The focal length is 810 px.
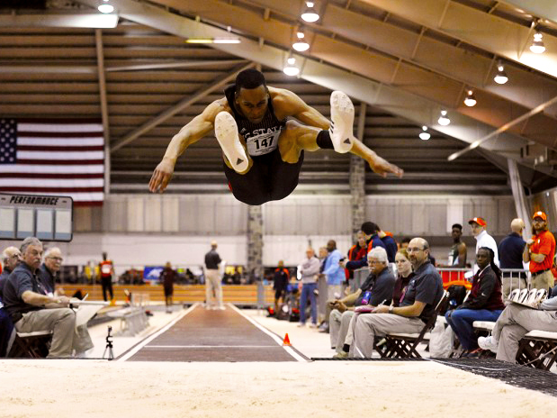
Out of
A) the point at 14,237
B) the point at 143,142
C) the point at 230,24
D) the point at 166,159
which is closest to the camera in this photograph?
the point at 166,159

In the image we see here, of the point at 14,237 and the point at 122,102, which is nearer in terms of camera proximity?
the point at 14,237

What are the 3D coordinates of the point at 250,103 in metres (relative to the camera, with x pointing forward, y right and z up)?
(5.98, -0.21, 0.78)

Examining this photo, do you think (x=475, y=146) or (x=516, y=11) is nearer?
(x=516, y=11)

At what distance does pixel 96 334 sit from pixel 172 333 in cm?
178

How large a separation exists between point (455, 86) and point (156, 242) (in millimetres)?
15089

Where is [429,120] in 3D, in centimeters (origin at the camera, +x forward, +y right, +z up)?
(2361, 440, 258)

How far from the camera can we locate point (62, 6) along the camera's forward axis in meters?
23.6

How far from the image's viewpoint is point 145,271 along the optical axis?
3113cm

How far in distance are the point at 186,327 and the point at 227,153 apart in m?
10.6

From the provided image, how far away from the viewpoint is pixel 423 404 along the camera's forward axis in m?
4.33

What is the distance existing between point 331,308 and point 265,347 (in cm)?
244

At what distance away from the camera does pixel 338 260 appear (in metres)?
15.1

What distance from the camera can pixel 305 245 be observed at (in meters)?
31.6

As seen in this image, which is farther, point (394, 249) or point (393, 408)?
point (394, 249)

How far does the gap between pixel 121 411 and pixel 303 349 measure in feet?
22.9

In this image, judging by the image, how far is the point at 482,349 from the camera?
320 inches

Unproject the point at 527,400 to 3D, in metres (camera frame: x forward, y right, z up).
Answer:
(4.41, 1.35, -1.04)

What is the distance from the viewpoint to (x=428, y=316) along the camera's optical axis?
8.32 metres

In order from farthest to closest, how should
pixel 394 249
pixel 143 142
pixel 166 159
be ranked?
pixel 143 142 → pixel 394 249 → pixel 166 159

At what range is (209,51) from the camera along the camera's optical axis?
25.7 m

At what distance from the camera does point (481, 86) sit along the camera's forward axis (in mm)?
18752

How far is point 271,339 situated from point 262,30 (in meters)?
10.8
